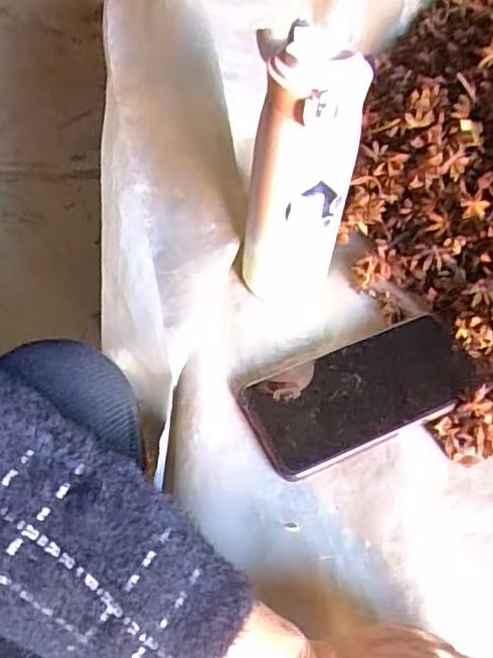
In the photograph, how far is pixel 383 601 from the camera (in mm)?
355

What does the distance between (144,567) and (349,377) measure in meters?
0.22

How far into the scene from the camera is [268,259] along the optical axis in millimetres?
481

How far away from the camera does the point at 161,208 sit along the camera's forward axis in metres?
0.51

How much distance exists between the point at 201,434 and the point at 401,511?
5.36 inches

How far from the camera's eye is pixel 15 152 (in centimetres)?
130.4

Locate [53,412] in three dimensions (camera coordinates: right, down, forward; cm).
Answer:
(-9.3, 4.0, 29.9)

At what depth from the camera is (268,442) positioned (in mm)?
423

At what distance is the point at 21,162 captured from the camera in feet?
4.24

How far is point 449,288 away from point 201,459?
0.24m

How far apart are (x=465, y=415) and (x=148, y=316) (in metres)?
0.22

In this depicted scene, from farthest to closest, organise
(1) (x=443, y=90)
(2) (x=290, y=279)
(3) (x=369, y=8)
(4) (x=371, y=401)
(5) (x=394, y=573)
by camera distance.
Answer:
(3) (x=369, y=8) > (1) (x=443, y=90) > (2) (x=290, y=279) > (4) (x=371, y=401) > (5) (x=394, y=573)

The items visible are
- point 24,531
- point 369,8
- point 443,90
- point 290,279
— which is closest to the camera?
point 24,531

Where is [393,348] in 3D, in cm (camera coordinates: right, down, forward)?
(10.8, 1.5, 46.6)

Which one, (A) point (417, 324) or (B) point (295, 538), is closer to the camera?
(B) point (295, 538)

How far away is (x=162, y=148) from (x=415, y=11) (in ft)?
1.10

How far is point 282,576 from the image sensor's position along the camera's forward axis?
1.186ft

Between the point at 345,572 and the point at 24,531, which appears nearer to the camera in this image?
the point at 24,531

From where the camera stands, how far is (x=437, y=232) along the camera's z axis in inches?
20.22

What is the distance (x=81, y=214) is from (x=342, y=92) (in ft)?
3.09

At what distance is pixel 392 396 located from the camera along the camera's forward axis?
0.44 meters

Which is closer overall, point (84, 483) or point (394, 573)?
point (84, 483)

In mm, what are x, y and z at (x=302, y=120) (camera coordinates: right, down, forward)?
(33, -125, 383)
